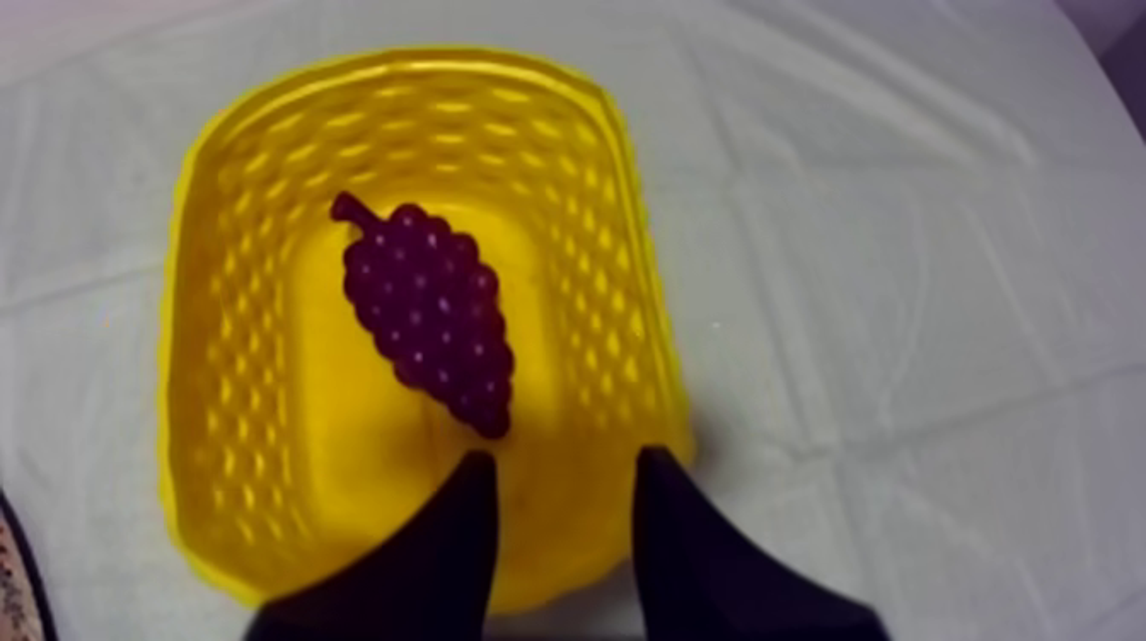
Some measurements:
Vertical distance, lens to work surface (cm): 31
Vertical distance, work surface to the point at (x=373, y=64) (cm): 10
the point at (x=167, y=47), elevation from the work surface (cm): 0
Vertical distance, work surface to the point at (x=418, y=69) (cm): 9
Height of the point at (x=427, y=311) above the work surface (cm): 4
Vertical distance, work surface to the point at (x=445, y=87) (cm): 8
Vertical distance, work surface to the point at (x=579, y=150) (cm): 7
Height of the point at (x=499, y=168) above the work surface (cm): 3
